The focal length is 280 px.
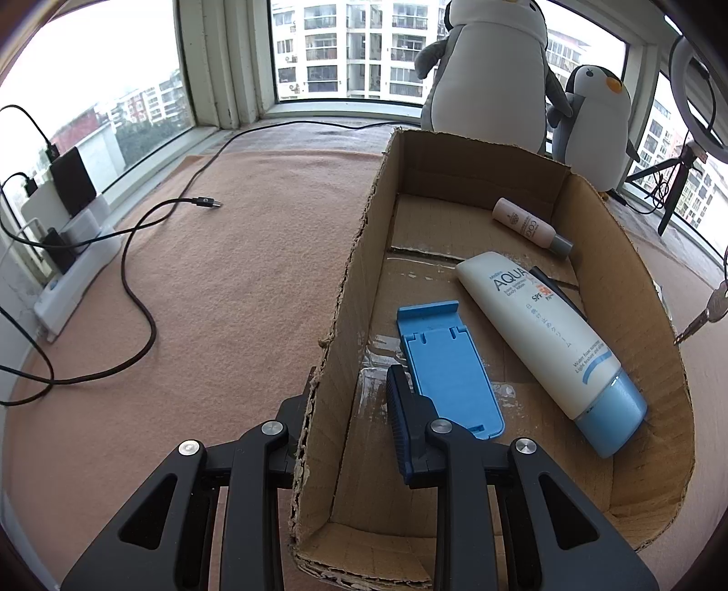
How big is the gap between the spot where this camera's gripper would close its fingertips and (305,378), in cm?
2.7

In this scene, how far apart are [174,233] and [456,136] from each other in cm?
25.8

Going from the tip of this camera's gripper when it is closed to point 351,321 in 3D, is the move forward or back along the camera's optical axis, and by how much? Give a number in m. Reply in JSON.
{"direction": "back", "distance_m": 0.029}

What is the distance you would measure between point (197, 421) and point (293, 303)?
0.088m

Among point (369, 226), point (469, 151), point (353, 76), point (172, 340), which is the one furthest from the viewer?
point (353, 76)

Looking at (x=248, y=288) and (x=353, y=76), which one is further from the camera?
(x=353, y=76)

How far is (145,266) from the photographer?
0.186 meters

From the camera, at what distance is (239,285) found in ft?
0.566

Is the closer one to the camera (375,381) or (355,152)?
(375,381)

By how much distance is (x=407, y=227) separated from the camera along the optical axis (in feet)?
0.648

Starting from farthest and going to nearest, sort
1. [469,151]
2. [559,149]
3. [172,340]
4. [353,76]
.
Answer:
[353,76], [559,149], [469,151], [172,340]

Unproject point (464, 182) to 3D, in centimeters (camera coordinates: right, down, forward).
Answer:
(8.9, -10.2, 21.0)

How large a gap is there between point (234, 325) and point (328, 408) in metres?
0.102

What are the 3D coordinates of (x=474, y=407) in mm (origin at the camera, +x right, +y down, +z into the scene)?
(52, 47, 112)

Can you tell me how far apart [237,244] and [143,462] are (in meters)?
0.166

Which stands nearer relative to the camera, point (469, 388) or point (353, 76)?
point (469, 388)

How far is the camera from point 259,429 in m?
0.073

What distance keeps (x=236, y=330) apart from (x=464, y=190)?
0.206 meters

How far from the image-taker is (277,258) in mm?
187

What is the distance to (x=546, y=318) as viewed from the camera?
0.390ft

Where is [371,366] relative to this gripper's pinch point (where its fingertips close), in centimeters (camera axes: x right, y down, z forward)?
(0.7, -0.4, 0.4)

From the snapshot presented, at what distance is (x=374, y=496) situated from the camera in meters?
0.097

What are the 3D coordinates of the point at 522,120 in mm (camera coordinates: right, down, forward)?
(203, -227, 249)

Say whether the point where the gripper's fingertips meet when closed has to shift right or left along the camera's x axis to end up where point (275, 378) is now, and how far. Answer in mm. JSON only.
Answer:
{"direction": "left", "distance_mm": 42}

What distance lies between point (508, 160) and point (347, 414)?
223 millimetres

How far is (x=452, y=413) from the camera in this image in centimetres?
11.2

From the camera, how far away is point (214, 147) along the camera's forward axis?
34.2 cm
